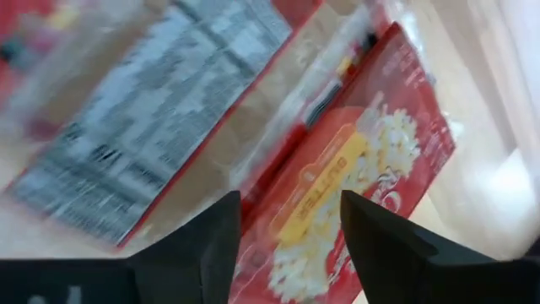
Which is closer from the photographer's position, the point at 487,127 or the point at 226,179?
the point at 226,179

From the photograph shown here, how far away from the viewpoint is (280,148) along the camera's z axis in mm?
129

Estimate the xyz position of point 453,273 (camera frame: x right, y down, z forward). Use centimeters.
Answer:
(3.5, 2.2, 5.0)

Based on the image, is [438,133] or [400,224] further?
[438,133]

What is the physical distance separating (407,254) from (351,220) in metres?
0.03

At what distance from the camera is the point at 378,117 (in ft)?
0.46

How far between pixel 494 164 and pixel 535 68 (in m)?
0.08

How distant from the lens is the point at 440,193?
19.4 centimetres

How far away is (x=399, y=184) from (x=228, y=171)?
3.87 inches

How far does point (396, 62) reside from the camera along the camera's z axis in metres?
0.14

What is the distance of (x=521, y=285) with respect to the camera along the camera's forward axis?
39 millimetres

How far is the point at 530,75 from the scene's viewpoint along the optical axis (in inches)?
8.22

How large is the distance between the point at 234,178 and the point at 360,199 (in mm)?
56

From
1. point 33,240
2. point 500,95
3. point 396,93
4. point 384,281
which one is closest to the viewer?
point 384,281

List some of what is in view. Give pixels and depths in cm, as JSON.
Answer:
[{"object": "butter-labelled bag", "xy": [338, 182], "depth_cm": 13.6}]

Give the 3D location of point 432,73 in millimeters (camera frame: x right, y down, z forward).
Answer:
(104, -51, 171)

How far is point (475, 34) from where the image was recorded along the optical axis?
17.9 centimetres

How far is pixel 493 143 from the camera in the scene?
0.678 ft
